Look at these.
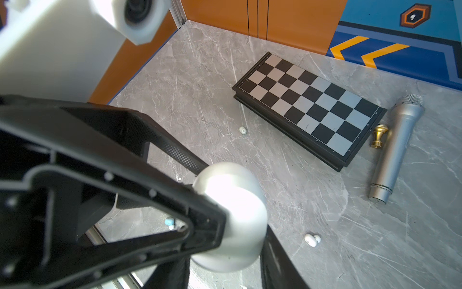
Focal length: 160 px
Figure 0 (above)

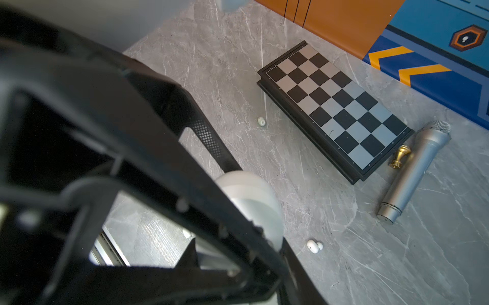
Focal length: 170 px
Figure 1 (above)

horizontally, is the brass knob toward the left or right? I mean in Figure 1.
Right
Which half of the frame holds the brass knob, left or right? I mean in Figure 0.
Right
